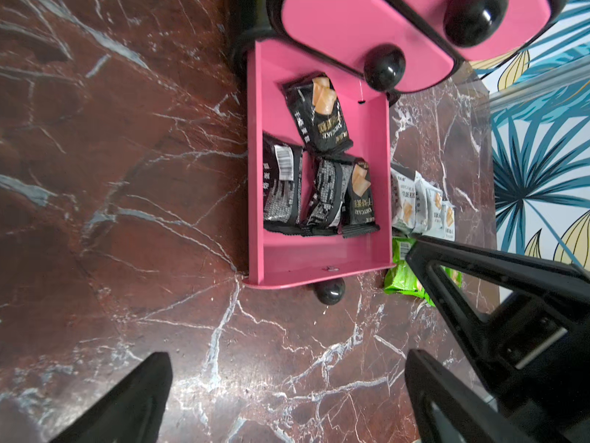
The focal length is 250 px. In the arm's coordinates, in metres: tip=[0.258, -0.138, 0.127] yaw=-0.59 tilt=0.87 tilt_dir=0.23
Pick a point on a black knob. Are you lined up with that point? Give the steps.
Black knob: at (474, 17)
Going straight down, the gripper lands at: (191, 309)
Error right in the image ≈ 0.097 m
Error up in the image ≈ 0.160 m
Image right, in the arm's axes = (cos(yaw), sin(yaw)) = (cos(-0.59), sin(-0.59)) = (0.831, -0.556)
Image up, in the arm's axes = (-sin(yaw), cos(yaw)) = (0.556, 0.831)
Move = error right × image right + error up × image up = 0.097 × (0.831, -0.556) + 0.160 × (0.556, 0.831) = (0.170, 0.079) m
Goal = tip + move = (0.258, -0.138) + (0.170, 0.079) = (0.428, -0.059) m
Distance to move = √(0.170² + 0.079²) = 0.187 m
Lined up (within 0.02 m)? 0.187 ≥ 0.02, so no
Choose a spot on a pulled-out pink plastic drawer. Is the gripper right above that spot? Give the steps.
Pulled-out pink plastic drawer: at (289, 260)
Going straight down, the gripper lands at: (191, 309)
Error right in the image ≈ 0.083 m
Error up in the image ≈ 0.032 m
Image right, in the arm's axes = (cos(yaw), sin(yaw)) = (cos(-0.59), sin(-0.59)) = (0.831, -0.556)
Image up, in the arm's axes = (-sin(yaw), cos(yaw)) = (0.556, 0.831)
Move = error right × image right + error up × image up = 0.083 × (0.831, -0.556) + 0.032 × (0.556, 0.831) = (0.087, -0.020) m
Goal = tip + move = (0.258, -0.138) + (0.087, -0.020) = (0.345, -0.158) m
Distance to move = √(0.087² + (-0.020)²) = 0.089 m
Lined up (within 0.02 m)? 0.089 ≥ 0.02, so no
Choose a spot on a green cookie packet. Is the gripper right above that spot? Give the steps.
Green cookie packet: at (402, 282)
Going straight down, the gripper lands at: (191, 309)
Error right in the image ≈ 0.256 m
Error up in the image ≈ 0.003 m
Image right, in the arm's axes = (cos(yaw), sin(yaw)) = (cos(-0.59), sin(-0.59)) = (0.831, -0.556)
Image up, in the arm's axes = (-sin(yaw), cos(yaw)) = (0.556, 0.831)
Move = error right × image right + error up × image up = 0.256 × (0.831, -0.556) + 0.003 × (0.556, 0.831) = (0.214, -0.140) m
Goal = tip + move = (0.258, -0.138) + (0.214, -0.140) = (0.472, -0.278) m
Distance to move = √(0.214² + (-0.140)²) = 0.256 m
Lined up (within 0.02 m)? 0.256 ≥ 0.02, so no
